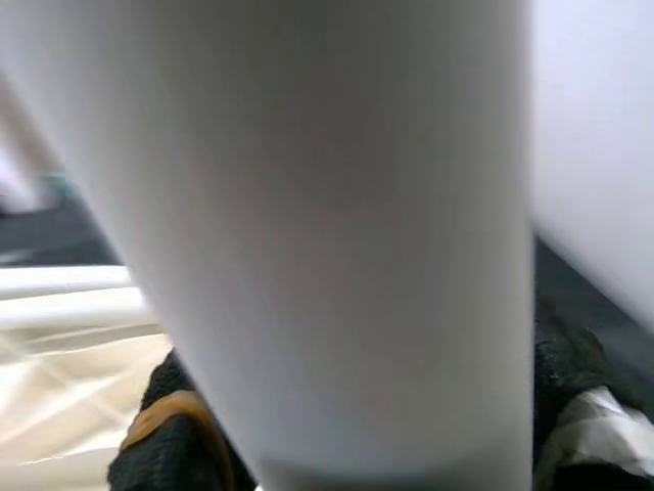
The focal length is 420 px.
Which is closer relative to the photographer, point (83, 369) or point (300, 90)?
point (300, 90)

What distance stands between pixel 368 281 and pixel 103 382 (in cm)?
36.1

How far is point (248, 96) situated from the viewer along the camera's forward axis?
0.042m

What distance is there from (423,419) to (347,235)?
0.032 metres

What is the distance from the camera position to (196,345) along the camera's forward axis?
0.204ft

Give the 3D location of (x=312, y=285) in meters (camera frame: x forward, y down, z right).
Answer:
(0.049, 0.005, -0.002)

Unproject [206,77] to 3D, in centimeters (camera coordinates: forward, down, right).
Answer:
(4.1, -1.7, -1.2)

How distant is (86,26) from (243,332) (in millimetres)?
39

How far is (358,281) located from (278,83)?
0.024 metres

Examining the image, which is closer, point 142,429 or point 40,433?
point 142,429

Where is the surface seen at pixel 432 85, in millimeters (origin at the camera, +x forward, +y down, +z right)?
(42, -16, 11)

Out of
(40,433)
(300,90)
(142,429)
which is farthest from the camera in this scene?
(40,433)

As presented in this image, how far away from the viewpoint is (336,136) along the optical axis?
42 mm

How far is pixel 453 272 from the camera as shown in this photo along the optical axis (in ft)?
0.165

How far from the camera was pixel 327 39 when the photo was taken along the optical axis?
0.039 m

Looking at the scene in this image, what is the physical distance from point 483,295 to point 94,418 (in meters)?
0.349

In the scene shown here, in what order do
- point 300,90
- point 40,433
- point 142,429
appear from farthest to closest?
point 40,433
point 142,429
point 300,90

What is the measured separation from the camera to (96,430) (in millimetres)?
305

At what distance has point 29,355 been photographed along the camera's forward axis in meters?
0.373

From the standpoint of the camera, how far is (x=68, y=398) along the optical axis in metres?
0.335

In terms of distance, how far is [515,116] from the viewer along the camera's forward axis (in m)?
0.049
